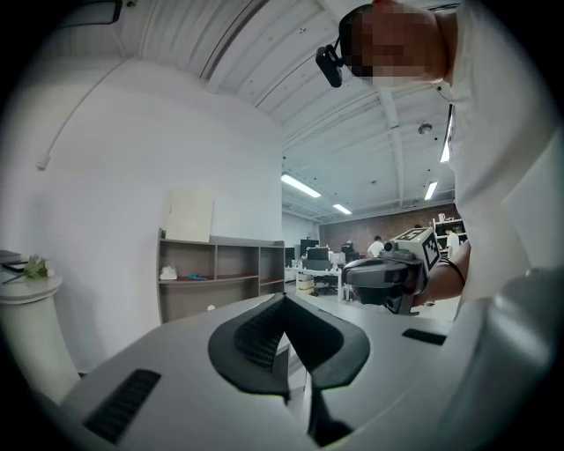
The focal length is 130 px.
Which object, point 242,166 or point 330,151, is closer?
point 242,166

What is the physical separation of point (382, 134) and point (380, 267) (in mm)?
2167

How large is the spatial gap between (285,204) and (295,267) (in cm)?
213.5

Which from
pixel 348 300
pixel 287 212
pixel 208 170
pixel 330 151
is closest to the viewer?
pixel 208 170

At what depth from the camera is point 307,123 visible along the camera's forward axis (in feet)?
5.308

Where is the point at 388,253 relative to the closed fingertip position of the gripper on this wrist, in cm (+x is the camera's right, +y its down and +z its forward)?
(20.2, 0.3, 11.0)

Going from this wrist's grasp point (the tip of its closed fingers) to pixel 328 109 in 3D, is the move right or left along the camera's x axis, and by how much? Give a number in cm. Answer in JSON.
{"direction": "right", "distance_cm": 59.2}

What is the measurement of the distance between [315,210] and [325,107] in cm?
372.3

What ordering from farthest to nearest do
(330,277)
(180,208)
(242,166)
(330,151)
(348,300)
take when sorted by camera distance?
(330,277) > (348,300) > (330,151) > (242,166) > (180,208)

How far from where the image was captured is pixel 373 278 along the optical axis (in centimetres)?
17.7

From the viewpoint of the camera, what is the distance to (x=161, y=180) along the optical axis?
0.642 meters

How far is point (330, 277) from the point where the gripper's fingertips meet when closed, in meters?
4.415

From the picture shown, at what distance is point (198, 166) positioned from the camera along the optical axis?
825 millimetres

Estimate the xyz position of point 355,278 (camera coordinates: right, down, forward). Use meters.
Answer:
(0.118, 0.087, 0.189)

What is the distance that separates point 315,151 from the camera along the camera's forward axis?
218.5cm

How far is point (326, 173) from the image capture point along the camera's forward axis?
2.908 meters

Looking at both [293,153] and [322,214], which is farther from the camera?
[322,214]

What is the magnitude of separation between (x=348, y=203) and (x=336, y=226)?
4.411 feet

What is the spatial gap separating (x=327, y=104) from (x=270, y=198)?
143.7 cm

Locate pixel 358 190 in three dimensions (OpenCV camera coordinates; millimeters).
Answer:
(2314, -1044, 3661)

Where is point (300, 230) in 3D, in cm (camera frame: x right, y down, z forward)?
(72.0, 21.9, 528.4)

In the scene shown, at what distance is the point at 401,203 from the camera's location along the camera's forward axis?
408.6 cm

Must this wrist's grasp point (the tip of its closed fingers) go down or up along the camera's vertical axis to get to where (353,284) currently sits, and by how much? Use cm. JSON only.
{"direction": "down", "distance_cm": 4.3}

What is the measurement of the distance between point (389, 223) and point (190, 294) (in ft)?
20.877

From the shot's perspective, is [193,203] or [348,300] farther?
[348,300]

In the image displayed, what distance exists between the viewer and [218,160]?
943 millimetres

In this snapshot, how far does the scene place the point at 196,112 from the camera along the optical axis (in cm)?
81.4
